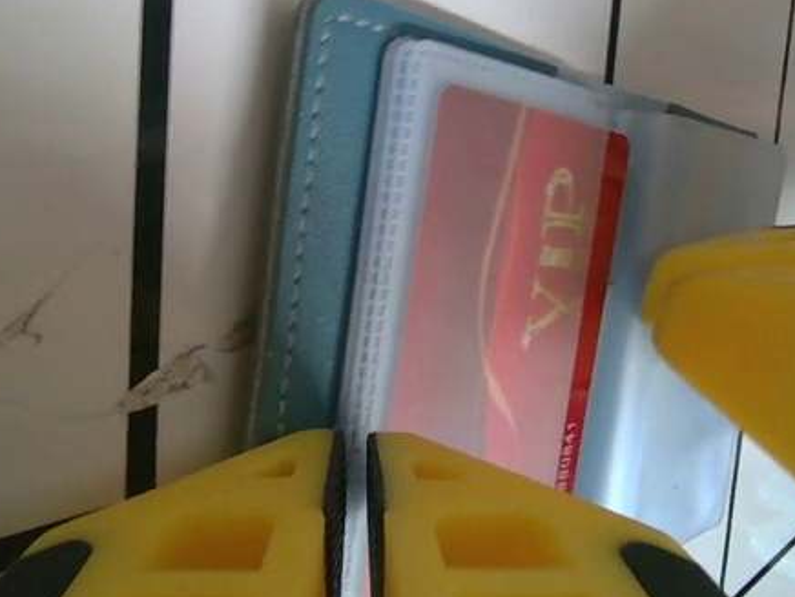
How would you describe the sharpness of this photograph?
The photograph is somewhat soft and lacks fine detail.
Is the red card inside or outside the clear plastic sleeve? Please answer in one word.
Inside
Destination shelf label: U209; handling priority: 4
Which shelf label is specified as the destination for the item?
The specified destination shelf label is U209.
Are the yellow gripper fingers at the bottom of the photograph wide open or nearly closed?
The gripper fingers are nearly closed, with only a narrow gap between their tips.
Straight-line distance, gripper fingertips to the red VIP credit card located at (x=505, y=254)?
38 millimetres
